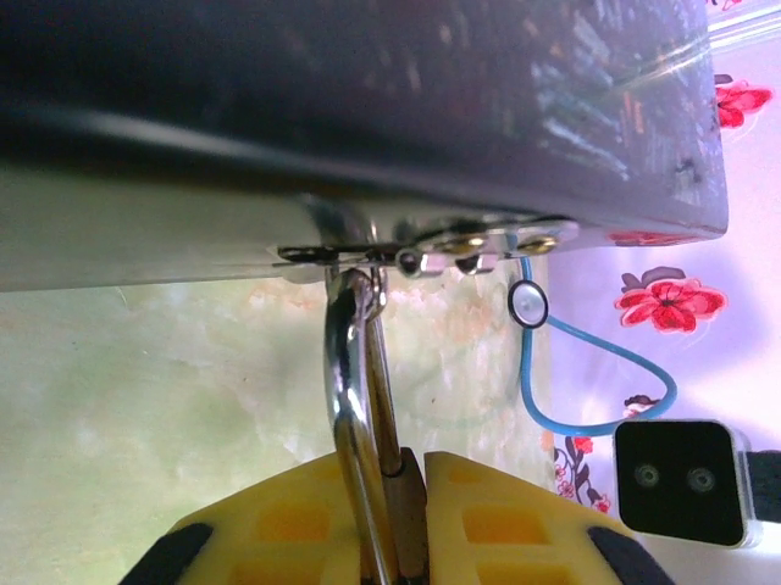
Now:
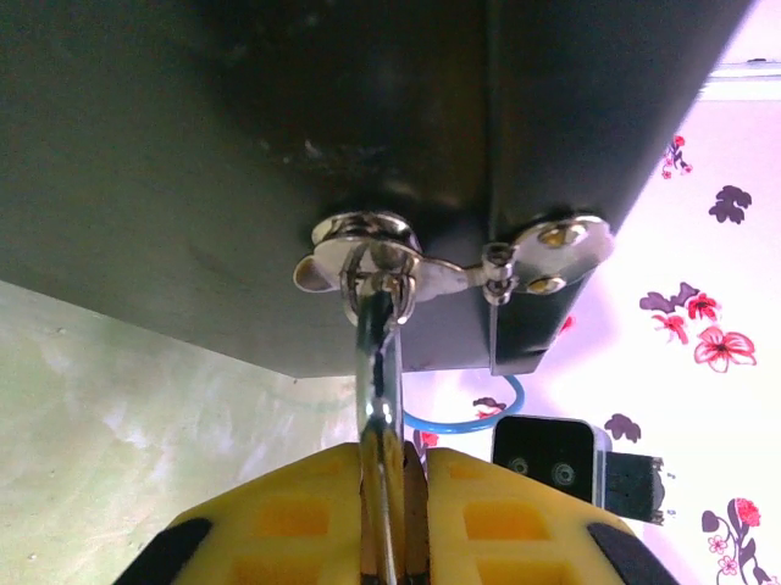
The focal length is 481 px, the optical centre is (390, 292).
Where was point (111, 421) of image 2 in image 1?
[289, 448]
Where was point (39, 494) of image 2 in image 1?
hidden
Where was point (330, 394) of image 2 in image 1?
[468, 409]
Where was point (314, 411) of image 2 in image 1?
[456, 426]
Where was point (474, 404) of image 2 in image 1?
[625, 403]
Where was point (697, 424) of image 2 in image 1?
out of view
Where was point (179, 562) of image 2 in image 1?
on the gripper
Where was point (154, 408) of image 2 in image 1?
[319, 435]
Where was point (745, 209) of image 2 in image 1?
out of view
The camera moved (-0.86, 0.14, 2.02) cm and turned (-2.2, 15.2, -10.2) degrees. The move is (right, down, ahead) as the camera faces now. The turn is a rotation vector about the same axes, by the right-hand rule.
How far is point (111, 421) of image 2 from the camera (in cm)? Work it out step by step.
Match in image 1: (289, 448)
Lens distortion: small
Corrected for the turn = (289, 448) rotated by (2.2, -15.2, 10.2) degrees = (119, 409)
Parallax in y = 409 - 421 = -12 px
Pixels from centre = 409 - 292 = 117 px
Depth = (focal length · move down - pixels from centre · move ahead) / parallax = (481 · 0.14 - 117 · 2.02) / (-12) = (67.34 - 236.34) / (-12) = -169 / (-12) = 14.1 cm
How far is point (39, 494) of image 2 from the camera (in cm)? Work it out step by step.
Match in image 1: hidden, so can't triangulate
Depth by eye ≈ 11.2 cm
